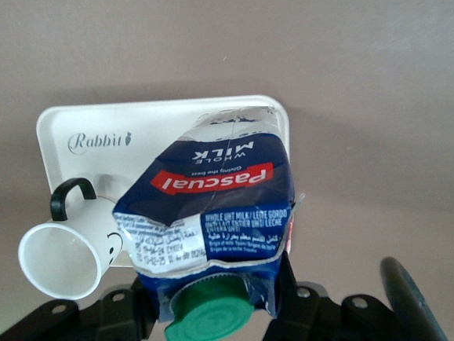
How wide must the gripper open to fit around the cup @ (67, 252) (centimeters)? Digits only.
8.1
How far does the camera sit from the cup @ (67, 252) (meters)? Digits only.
0.375
